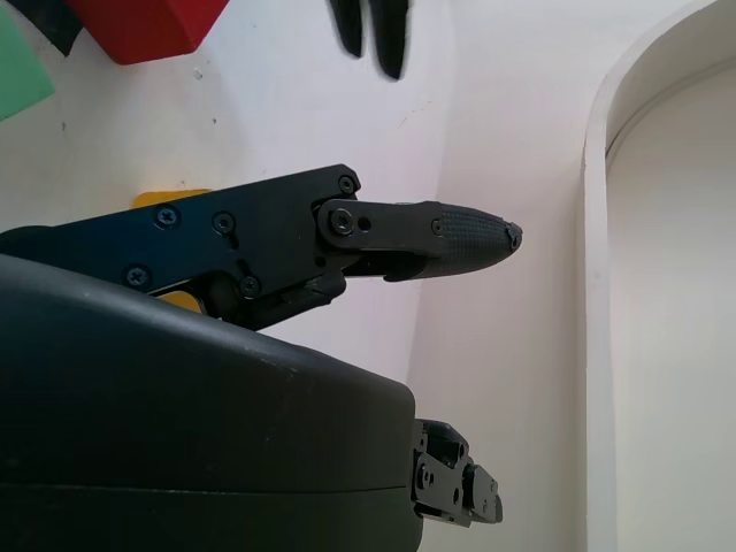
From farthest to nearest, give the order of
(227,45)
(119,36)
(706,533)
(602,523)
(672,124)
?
(672,124) → (706,533) → (602,523) → (227,45) → (119,36)

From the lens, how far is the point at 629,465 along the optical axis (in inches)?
28.09

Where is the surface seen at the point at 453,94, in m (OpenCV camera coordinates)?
(0.146, -0.349, 0.863)

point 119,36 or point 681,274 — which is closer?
point 119,36

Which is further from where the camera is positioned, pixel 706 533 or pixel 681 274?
pixel 681 274

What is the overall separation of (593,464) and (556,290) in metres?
0.380

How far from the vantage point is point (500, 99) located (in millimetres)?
1147

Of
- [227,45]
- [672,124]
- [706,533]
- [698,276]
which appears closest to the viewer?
[227,45]

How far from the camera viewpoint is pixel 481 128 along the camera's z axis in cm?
112.1

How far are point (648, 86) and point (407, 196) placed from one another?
27.01 inches

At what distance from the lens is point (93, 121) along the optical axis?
19.6 cm

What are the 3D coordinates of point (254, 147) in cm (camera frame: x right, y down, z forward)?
(-8.3, -8.8, 30.5)

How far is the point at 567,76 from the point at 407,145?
0.738 metres

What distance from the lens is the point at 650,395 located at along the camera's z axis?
2.453 feet

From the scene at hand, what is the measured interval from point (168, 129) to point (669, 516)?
2.692ft

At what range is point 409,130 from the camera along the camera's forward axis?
62.1cm

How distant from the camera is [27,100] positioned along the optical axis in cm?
12.7

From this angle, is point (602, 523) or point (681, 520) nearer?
point (602, 523)

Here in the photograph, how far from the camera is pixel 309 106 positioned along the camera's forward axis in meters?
0.372

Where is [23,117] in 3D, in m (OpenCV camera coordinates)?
(-0.134, -0.061, 0.170)

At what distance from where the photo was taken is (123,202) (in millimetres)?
212

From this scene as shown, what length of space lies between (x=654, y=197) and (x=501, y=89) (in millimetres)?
476

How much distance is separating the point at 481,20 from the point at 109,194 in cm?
136.7
